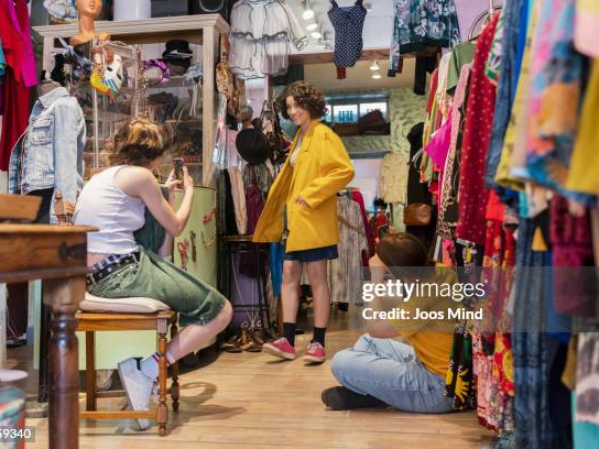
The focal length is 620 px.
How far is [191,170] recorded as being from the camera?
4.26 metres

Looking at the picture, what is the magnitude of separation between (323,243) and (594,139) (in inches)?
102

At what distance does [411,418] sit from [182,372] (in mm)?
1399

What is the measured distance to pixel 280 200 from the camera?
380 centimetres

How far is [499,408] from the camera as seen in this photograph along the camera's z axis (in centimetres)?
179

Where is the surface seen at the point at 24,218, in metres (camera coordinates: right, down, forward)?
(-0.58, -0.01, 1.31)

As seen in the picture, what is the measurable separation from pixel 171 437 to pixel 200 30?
2864 millimetres

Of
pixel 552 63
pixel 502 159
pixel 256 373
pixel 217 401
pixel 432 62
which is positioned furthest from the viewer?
pixel 432 62

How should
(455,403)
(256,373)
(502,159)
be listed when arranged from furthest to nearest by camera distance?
(256,373) → (455,403) → (502,159)

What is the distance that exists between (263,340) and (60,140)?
1.94 metres

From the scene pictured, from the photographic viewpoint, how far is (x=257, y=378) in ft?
10.3

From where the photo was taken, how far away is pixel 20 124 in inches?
154

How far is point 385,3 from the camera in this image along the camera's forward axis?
17.5 ft

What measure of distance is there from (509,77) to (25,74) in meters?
3.18

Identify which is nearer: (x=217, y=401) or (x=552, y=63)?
(x=552, y=63)

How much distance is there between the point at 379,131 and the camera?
924 centimetres

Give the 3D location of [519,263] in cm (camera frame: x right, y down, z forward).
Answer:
(49, 9, 139)

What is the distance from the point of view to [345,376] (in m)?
2.53

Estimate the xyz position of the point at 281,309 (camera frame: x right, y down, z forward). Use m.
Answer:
(-0.13, 0.60, 4.34)

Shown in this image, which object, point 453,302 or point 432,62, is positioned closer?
point 453,302

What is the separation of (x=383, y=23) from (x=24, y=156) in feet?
11.3

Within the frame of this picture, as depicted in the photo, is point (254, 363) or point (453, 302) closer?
point (453, 302)

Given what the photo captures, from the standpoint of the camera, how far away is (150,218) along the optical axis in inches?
101
